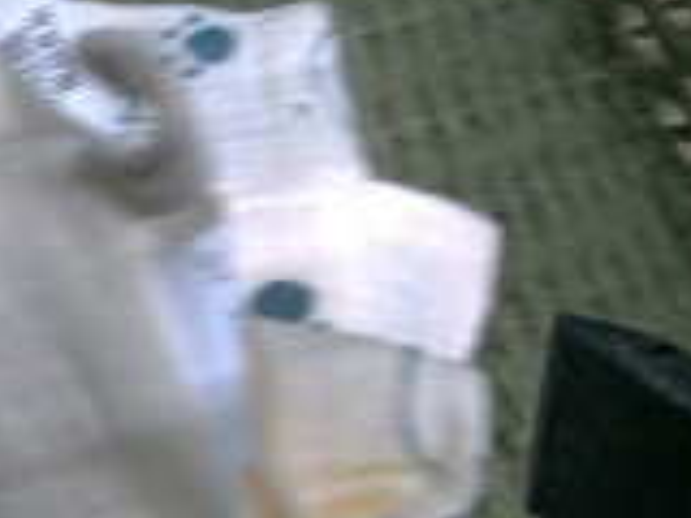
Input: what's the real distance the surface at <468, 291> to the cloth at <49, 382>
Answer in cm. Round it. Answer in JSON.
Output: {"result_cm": 9}
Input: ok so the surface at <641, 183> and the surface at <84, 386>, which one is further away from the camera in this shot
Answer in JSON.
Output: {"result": "surface at <641, 183>"}
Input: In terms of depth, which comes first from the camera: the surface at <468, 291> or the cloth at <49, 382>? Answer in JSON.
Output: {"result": "cloth at <49, 382>"}
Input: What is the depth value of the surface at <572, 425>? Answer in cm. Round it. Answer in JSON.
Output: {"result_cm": 10}
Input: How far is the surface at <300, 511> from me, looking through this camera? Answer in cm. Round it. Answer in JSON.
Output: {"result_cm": 16}
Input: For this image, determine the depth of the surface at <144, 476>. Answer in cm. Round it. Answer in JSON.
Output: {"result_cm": 15}
